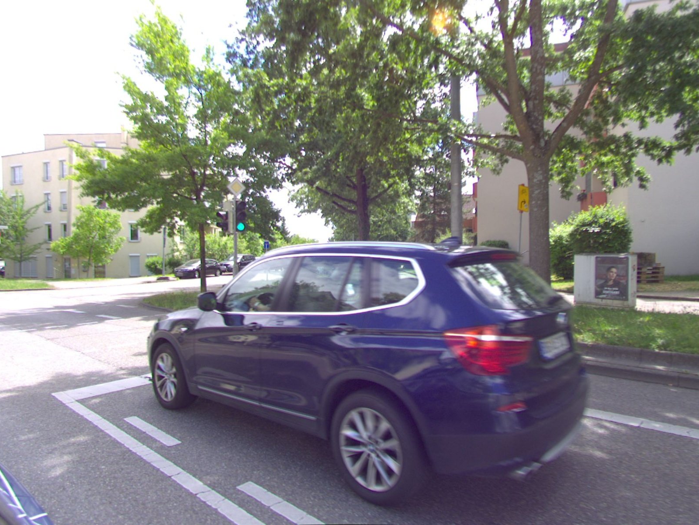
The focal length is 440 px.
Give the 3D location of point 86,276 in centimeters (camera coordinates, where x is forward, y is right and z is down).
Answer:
(3465, -2091, 106)

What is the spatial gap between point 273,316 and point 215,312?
145 inches

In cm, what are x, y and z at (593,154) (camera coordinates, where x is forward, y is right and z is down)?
(1129, 633, -272)

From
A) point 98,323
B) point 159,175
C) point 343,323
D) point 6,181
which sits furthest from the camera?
point 6,181

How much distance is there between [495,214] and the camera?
2728 cm

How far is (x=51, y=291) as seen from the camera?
86.0 feet

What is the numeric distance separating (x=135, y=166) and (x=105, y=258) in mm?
29585

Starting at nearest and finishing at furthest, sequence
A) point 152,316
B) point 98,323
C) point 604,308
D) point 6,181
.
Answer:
point 604,308 < point 98,323 < point 152,316 < point 6,181

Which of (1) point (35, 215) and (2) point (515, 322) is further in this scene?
(1) point (35, 215)

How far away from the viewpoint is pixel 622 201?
18385 millimetres

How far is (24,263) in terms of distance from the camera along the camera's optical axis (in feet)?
126

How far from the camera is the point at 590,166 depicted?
12.2m

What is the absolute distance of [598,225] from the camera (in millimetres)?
14958

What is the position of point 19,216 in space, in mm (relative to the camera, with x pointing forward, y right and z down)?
(37675, -28566, -3877)

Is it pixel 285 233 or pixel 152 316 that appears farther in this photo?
pixel 285 233

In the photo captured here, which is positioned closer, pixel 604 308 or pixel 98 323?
pixel 604 308

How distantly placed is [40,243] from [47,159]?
25.8 ft

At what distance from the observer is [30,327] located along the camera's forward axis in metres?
11.5

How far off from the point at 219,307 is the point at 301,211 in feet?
101

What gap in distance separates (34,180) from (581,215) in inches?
1875

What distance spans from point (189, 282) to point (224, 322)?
21821 millimetres

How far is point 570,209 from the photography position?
1020 inches

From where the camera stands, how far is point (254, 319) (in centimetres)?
1191
